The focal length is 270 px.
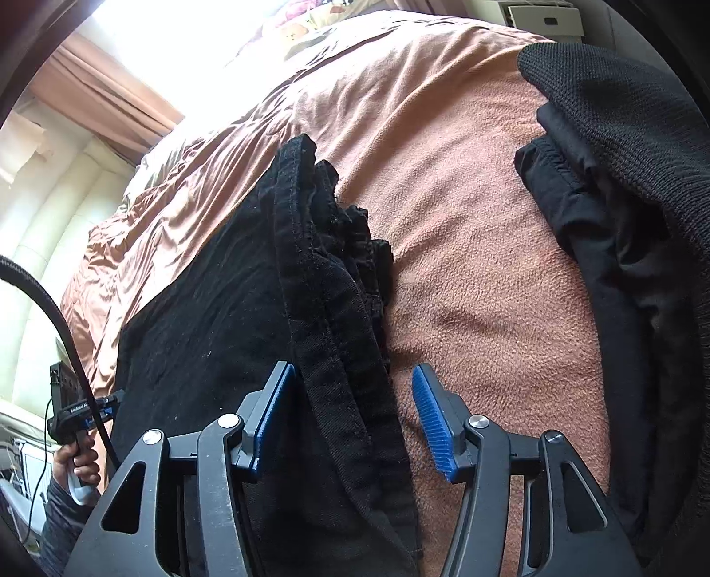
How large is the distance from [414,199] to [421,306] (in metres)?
0.082

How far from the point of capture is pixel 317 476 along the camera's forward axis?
0.346ft

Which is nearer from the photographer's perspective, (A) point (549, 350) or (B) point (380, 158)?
(A) point (549, 350)

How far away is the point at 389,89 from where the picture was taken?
0.247 meters

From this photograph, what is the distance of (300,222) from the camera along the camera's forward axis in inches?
5.08

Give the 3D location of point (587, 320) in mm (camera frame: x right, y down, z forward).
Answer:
(118, 10, 102)

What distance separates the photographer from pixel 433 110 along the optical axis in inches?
8.21

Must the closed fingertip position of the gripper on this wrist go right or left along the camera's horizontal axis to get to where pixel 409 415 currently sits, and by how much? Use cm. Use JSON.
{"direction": "right", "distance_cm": 2.9}

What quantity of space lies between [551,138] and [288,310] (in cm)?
16.6

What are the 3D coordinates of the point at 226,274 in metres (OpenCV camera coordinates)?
(-0.085, -0.017, 0.178)

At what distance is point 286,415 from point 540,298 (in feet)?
0.435

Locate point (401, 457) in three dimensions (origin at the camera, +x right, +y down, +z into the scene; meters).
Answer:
(0.023, 0.072, 0.113)

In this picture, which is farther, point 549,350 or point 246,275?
point 246,275

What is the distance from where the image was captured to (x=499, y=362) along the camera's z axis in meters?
0.122

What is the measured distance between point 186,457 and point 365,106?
0.329 m

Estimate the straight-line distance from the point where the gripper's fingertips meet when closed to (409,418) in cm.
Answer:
3.8

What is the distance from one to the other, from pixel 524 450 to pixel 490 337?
0.073 m

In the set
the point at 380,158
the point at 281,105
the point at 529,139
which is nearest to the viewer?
the point at 529,139

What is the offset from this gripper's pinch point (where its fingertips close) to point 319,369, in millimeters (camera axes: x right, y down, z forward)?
(-14, -8, -17)

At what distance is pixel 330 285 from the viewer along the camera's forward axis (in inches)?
4.91

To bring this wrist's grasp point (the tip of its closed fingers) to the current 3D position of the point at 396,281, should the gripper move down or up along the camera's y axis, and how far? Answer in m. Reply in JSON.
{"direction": "up", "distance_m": 0.048}

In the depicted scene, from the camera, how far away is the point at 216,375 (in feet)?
0.472

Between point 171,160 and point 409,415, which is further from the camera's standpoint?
point 171,160

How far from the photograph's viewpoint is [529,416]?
0.345 feet

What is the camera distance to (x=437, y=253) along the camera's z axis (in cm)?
16.3

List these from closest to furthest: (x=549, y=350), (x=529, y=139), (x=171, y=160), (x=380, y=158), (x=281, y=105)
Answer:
(x=549, y=350)
(x=529, y=139)
(x=380, y=158)
(x=281, y=105)
(x=171, y=160)

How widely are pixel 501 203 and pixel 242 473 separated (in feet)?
0.621
